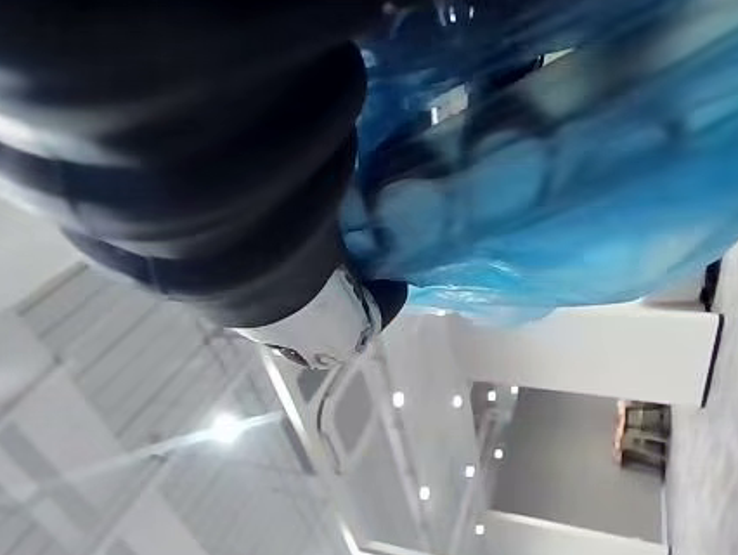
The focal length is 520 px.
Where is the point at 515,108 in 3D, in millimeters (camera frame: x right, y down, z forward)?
(19, -22, 68)

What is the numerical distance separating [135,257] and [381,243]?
44 millimetres

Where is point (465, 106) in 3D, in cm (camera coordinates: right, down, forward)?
(1.3, -2.4, 7.4)

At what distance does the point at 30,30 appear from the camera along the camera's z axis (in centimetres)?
3.9

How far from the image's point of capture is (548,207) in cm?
7.2

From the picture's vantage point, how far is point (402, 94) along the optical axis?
106mm

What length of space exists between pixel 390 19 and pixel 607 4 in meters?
0.03

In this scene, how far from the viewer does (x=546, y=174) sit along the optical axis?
0.07 meters

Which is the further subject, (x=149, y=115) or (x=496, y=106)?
(x=496, y=106)

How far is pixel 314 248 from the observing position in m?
0.07

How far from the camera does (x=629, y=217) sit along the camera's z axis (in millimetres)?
95

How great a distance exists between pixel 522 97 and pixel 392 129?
2.4cm

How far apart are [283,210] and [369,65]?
23mm

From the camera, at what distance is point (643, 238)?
99 mm

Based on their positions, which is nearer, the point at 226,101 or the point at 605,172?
the point at 226,101

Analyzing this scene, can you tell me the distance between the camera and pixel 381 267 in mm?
94

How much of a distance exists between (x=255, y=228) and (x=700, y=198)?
0.08 meters

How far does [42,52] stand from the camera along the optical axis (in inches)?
1.57

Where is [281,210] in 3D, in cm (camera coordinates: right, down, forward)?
(-0.9, -0.7, 5.8)

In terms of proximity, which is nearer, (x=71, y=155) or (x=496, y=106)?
(x=71, y=155)
